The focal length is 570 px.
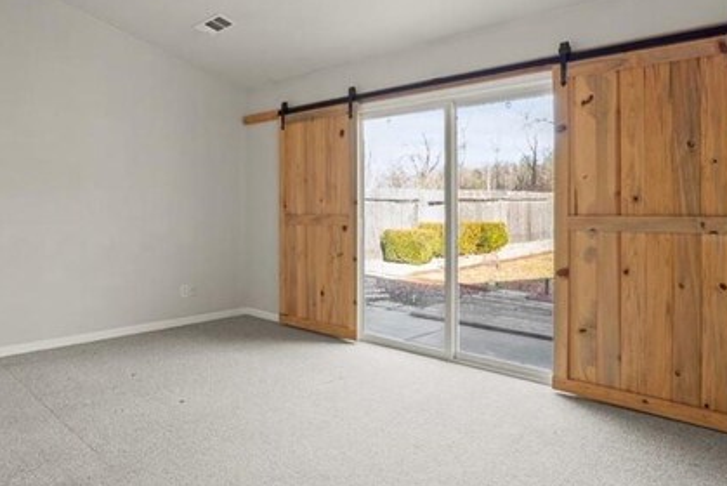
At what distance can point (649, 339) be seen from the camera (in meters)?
3.63

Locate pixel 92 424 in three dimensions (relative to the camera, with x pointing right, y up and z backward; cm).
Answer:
(-154, -103, -315)

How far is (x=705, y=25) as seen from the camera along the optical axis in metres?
3.34

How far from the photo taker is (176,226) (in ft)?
18.3

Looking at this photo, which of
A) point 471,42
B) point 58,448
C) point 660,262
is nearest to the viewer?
point 58,448

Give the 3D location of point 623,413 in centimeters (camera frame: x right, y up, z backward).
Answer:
(152, -100, -363)

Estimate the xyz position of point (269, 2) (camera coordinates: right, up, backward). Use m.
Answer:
(-0.72, 1.83, -4.18)

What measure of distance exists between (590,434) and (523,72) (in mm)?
2353

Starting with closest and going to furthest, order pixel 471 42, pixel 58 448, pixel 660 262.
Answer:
pixel 58 448 → pixel 660 262 → pixel 471 42

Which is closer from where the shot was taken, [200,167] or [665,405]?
[665,405]

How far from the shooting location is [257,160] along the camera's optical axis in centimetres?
604

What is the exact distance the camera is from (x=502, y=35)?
4157mm

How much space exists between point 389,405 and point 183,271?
2.93 meters

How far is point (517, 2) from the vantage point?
3839 mm

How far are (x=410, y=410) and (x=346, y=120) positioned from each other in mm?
2701

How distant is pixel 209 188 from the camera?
5.85m

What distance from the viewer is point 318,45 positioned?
15.9 feet

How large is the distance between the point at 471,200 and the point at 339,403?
1.88 m

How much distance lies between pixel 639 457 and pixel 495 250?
5.69 feet

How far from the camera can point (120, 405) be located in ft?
11.4

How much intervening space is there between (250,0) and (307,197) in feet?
6.44

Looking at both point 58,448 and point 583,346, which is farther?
point 583,346

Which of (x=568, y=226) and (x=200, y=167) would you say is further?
(x=200, y=167)
